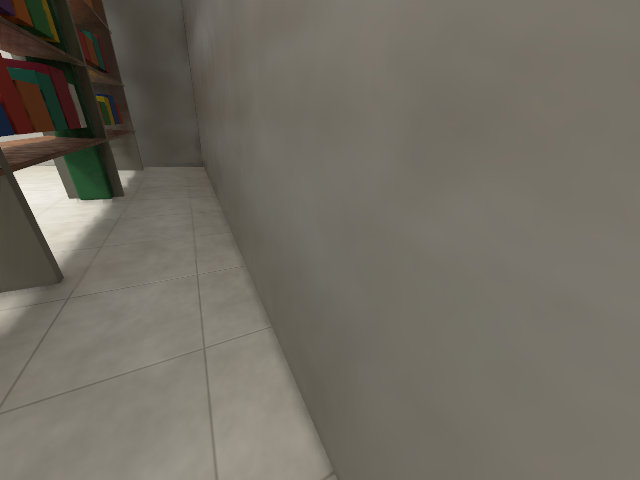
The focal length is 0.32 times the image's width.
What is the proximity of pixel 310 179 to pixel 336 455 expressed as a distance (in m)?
0.749

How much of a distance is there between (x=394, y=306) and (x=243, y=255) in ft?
4.673

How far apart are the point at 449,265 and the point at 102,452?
106.4 centimetres

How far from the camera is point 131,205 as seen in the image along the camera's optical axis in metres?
2.448

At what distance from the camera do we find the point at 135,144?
380.6 centimetres

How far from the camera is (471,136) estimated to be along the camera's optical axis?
22.2 cm

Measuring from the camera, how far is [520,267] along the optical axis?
7.95 inches

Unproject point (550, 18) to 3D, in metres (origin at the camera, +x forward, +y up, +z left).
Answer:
(0.166, 0.162, -0.168)

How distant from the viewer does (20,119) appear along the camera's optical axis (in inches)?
52.33

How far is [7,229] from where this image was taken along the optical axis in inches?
43.14

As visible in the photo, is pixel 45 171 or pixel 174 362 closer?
pixel 174 362

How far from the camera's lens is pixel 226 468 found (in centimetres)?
65.7

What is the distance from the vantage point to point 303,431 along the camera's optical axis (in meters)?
0.753

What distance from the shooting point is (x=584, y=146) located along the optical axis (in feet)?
0.524

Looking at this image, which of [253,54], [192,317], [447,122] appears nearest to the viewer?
[447,122]

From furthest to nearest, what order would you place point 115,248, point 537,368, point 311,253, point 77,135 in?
point 77,135 → point 115,248 → point 311,253 → point 537,368

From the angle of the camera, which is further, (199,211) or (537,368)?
(199,211)

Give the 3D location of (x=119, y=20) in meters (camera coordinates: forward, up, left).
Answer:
(3.437, 3.323, 3.036)

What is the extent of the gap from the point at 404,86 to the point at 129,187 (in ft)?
12.618

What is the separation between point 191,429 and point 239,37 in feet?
4.721

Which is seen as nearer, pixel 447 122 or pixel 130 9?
pixel 447 122

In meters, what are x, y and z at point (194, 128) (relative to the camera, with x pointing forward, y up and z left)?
(4.420, 2.171, 2.443)

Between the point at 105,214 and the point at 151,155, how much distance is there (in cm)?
274.1
